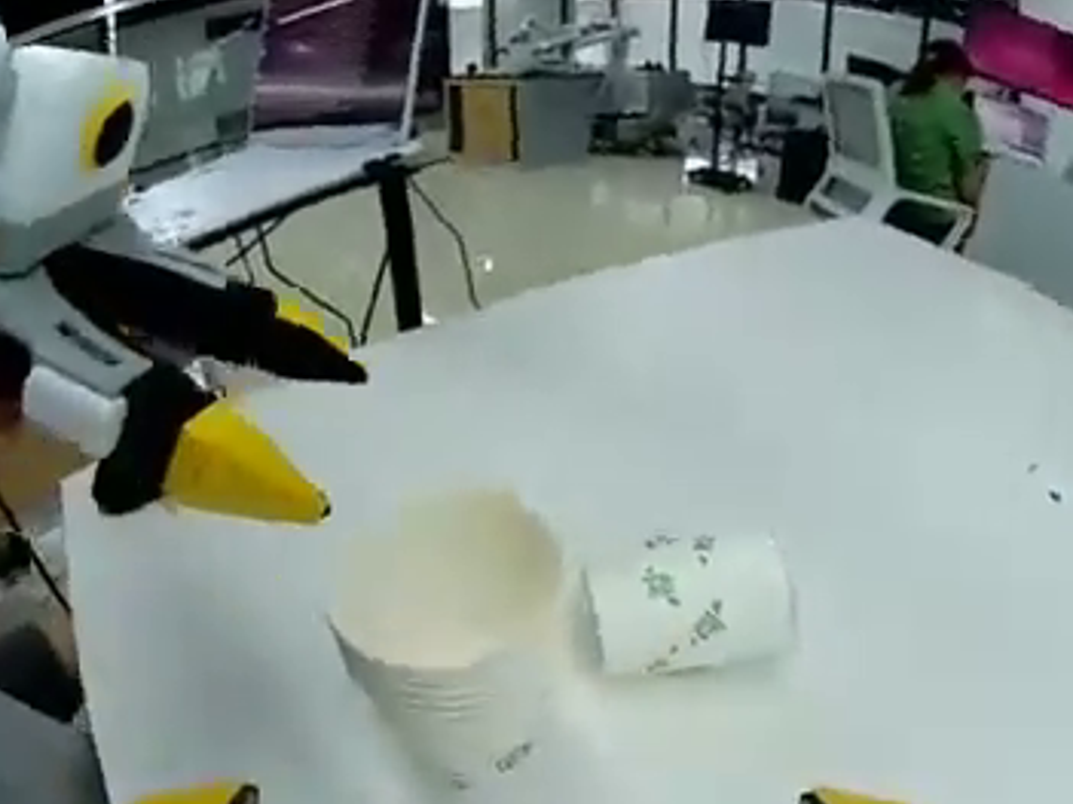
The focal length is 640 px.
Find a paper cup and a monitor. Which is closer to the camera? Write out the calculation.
Paper cup: pixel (698, 600), depth ≈ 25.1 cm
Monitor: pixel (346, 13), depth ≈ 51.8 cm
Compare the depths: 25.1 < 51.8
Answer: paper cup
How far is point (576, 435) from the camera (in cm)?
43.5
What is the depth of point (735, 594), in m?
0.249
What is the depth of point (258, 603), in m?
0.325
